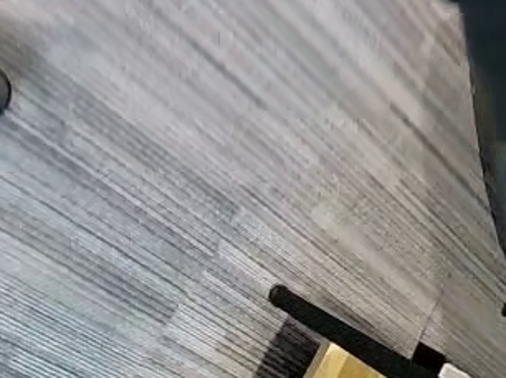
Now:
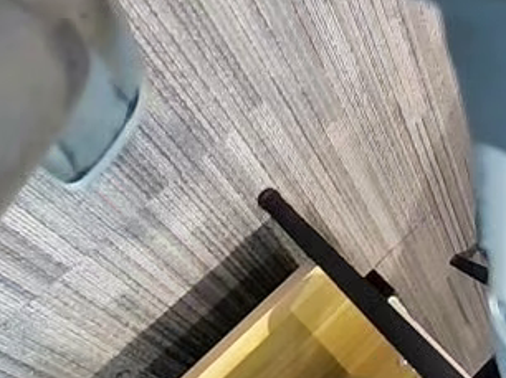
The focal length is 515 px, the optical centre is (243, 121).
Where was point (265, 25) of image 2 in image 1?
[218, 145]
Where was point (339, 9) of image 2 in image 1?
[278, 112]
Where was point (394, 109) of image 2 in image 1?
[368, 180]
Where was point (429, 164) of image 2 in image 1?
[428, 220]
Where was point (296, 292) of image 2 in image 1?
[324, 375]
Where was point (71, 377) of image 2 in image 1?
out of view
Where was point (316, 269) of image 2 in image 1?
[335, 346]
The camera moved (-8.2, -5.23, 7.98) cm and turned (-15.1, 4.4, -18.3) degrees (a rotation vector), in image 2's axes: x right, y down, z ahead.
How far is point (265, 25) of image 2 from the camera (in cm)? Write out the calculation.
Same point in image 1: (218, 145)
Lens distortion: small
Without the rotation = (218, 145) rotated by (15.1, -4.4, 18.3) degrees = (193, -7)
Shift in x = 193 - 265 = -72 px
Pixels from centre = 193 - 243 = -50 px
Depth = (focal length · move right - pixels from centre · move ahead) / shift = (515 · (-8.2) - (-50) · 7.98) / (-72) = (-4223 - (-399)) / (-72) = -3824 / (-72) = 53.1 cm
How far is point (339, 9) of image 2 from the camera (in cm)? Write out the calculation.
Same point in image 1: (278, 112)
Lens distortion: small
Without the rotation = (278, 112) rotated by (15.1, -4.4, 18.3) degrees = (263, -19)
Shift in x = 263 - 339 = -76 px
Pixels from centre = 263 - 243 = 20 px
Depth = (focal length · move right - pixels from centre · move ahead) / shift = (515 · (-8.2) - 20 · 7.98) / (-76) = (-4223 - 159.6) / (-76) = -4382.6 / (-76) = 57.7 cm
